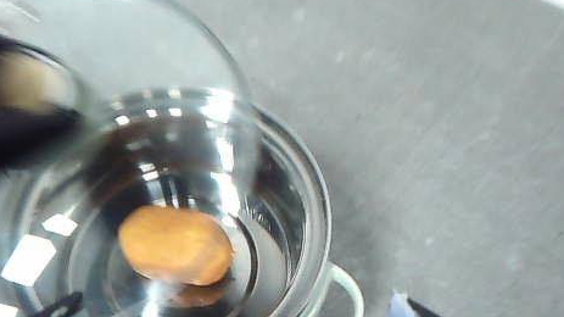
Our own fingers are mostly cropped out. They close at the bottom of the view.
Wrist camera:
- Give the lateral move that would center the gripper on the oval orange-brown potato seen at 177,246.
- left: 5 centimeters
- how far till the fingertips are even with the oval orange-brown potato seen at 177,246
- about 26 centimeters
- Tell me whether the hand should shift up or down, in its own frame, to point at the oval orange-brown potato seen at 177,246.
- down
